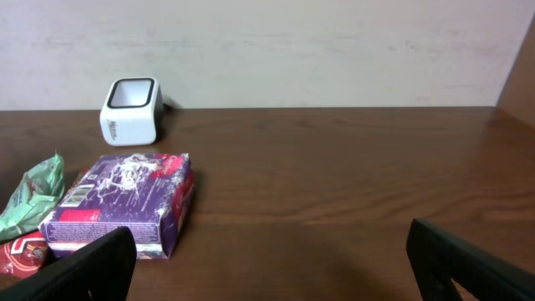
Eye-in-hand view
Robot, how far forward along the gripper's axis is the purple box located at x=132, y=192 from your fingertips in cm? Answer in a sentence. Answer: The approach-axis offset between the TCP and the purple box is 16.0 centimetres.
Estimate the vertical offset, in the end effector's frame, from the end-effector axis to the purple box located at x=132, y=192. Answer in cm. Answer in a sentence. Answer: The up/down move of the end effector in its own frame that lines it up with the purple box located at x=132, y=192 is 8.4 centimetres down.
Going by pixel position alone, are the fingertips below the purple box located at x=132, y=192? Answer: Yes.
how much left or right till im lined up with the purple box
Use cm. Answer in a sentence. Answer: To be in line with the purple box, the fingertips should slide 13.7 centimetres left.
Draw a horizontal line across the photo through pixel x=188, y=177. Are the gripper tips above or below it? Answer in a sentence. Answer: In the photo, the gripper tips are below pixel x=188, y=177.
